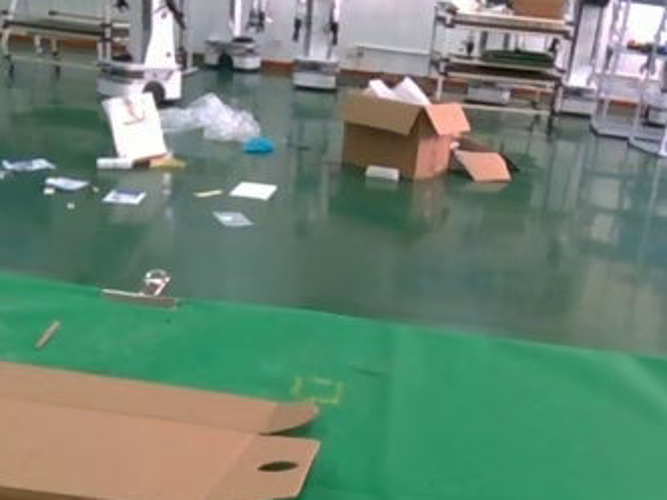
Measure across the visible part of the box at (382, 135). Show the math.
Real size ≈ 55.6 cm
Opposite edges: (345, 131), (451, 143)
Size in the image = √((451 - 345)² + (143 - 131)²) = 107 px
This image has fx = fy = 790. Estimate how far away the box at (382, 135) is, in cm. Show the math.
Distance from the camera = focal length × real size / size in the image = 790 × 55.6 / 107 = 410.5 cm
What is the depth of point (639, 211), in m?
4.113
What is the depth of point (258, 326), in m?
0.718
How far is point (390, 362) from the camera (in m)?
0.683
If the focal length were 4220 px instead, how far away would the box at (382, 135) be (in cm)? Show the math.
Distance from the camera = focal length × real size / size in the image = 4220 × 55.6 / 107 = 2192.8 cm
